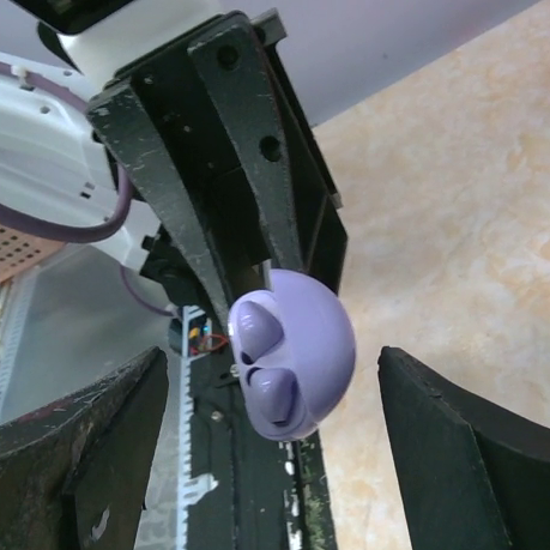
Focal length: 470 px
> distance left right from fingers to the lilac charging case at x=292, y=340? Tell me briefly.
From here, 0.2 in to the right.
